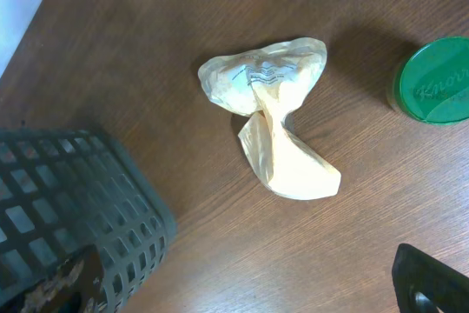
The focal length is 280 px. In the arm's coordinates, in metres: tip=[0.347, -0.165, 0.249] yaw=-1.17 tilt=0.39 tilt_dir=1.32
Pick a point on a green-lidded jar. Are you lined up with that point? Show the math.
Green-lidded jar: at (446, 79)
Where the gripper would land: (319, 145)
Error right in the picture ≈ 0.100 m
Error up in the picture ≈ 0.069 m
Picture right, in the arm's axes = (cos(yaw), sin(yaw)) = (cos(-1.17), sin(-1.17)) = (0.390, -0.921)
Picture up, in the arm's axes = (-sin(yaw), cos(yaw)) = (0.921, 0.390)
Move = error right × picture right + error up × picture up = 0.100 × (0.390, -0.921) + 0.069 × (0.921, 0.390) = (0.103, -0.065) m
New position = tip + move = (0.347, -0.165) + (0.103, -0.065) = (0.450, -0.230) m
Distance to move = √(0.103² + (-0.065)²) = 0.122 m
Lined up (within 0.02 m)? 0.122 ≥ 0.02, so no
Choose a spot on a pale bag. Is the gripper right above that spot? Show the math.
Pale bag: at (257, 82)
Where the gripper would land: (319, 145)
Error right in the picture ≈ -0.055 m
Error up in the picture ≈ 0.069 m
Picture right, in the arm's axes = (cos(yaw), sin(yaw)) = (cos(-1.17), sin(-1.17)) = (0.390, -0.921)
Picture up, in the arm's axes = (-sin(yaw), cos(yaw)) = (0.921, 0.390)
Move = error right × picture right + error up × picture up = -0.055 × (0.390, -0.921) + 0.069 × (0.921, 0.390) = (0.042, 0.078) m
New position = tip + move = (0.347, -0.165) + (0.042, 0.078) = (0.389, -0.087) m
Distance to move = √(0.042² + 0.078²) = 0.089 m
Lined up (within 0.02 m)? 0.089 ≥ 0.02, so no
